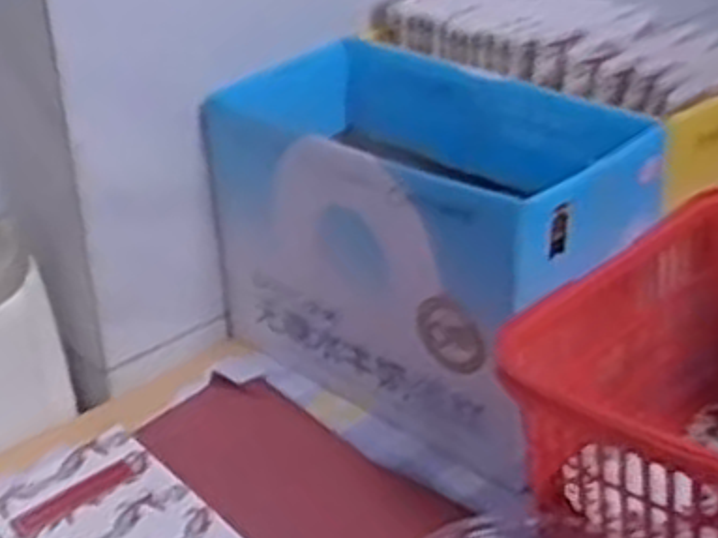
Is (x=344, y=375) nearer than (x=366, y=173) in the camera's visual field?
No

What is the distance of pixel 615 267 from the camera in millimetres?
614

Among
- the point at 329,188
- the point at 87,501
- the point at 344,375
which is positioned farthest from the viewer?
the point at 344,375

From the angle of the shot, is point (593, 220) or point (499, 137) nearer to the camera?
point (593, 220)

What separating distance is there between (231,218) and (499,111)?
16.2 cm

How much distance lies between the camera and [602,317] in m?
0.610

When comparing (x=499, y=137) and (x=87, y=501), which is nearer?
(x=87, y=501)

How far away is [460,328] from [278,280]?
0.134m

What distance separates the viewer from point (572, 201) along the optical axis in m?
0.578

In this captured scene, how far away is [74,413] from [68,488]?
15.1 centimetres

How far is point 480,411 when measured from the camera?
62.4cm

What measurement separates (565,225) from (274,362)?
0.732 ft

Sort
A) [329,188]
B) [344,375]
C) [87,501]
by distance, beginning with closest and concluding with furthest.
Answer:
1. [87,501]
2. [329,188]
3. [344,375]

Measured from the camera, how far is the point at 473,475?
2.135 ft

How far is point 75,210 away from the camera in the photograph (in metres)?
0.661

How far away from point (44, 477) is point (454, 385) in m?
0.206

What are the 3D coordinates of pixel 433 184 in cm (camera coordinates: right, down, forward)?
(3.3, -3.8, 57.2)

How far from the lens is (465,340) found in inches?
24.20

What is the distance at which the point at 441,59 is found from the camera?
2.342ft

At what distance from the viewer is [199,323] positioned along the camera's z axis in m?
0.749

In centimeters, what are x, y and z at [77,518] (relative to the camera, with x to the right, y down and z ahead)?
(-12.7, 11.3, 55.7)

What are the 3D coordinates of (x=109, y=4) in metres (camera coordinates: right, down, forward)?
(-0.129, -0.138, 0.636)

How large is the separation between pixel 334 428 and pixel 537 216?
0.655 feet
